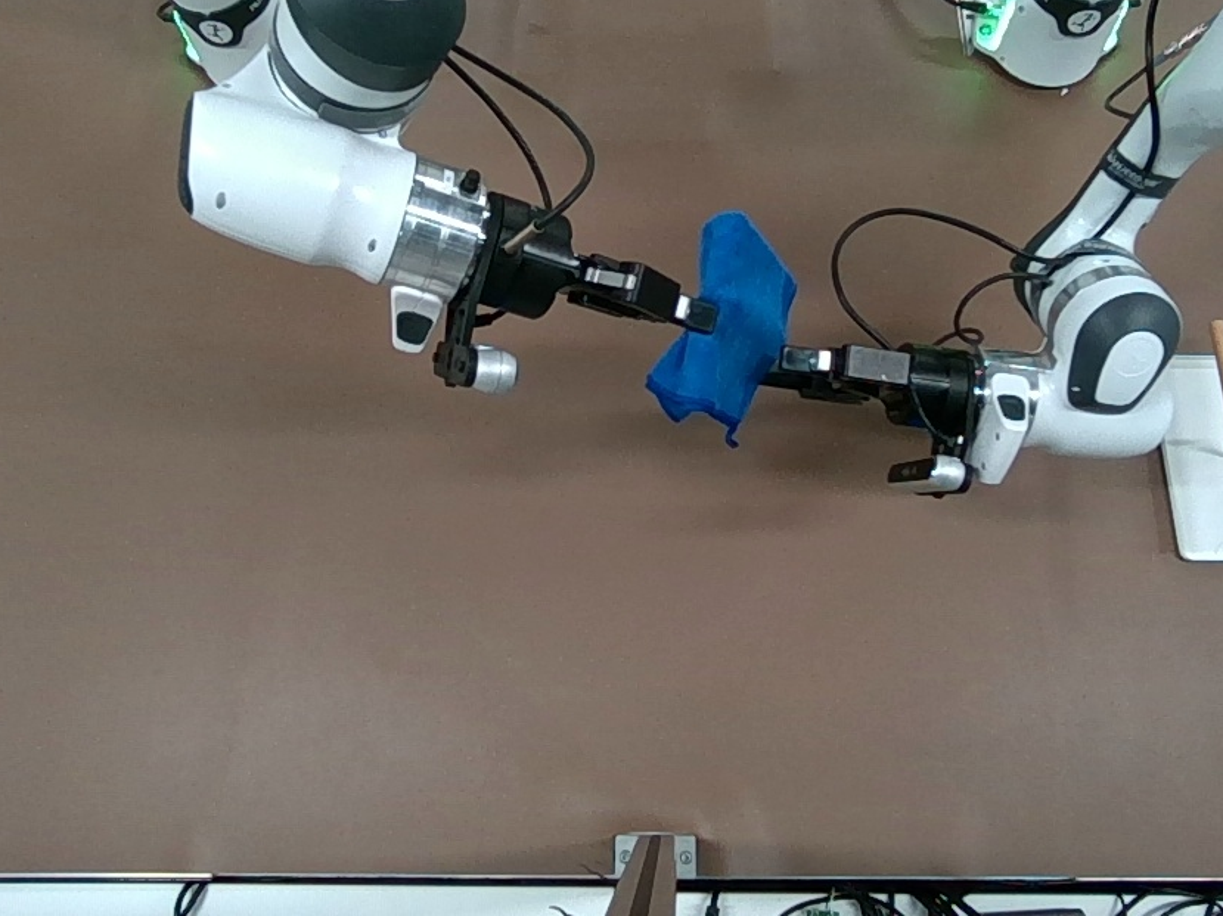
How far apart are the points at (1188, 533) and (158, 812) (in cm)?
114.0
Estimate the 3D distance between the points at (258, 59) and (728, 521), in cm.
69.5
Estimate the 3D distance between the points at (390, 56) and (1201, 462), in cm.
99.9
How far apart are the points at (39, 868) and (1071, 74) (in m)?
1.511
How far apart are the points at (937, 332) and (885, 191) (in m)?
0.204
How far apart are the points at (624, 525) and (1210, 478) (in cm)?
66.7
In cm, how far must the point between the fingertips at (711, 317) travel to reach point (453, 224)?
21.2
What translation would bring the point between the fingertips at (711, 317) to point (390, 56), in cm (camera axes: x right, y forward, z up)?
-19.0, -18.4, 13.1
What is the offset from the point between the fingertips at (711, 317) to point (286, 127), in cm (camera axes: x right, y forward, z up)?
-25.8, -15.4, 10.0
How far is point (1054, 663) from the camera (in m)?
1.024
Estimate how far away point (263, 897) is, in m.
0.972
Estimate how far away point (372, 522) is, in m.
1.097
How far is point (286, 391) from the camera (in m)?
1.158
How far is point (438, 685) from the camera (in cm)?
103.5
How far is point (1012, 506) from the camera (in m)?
1.084
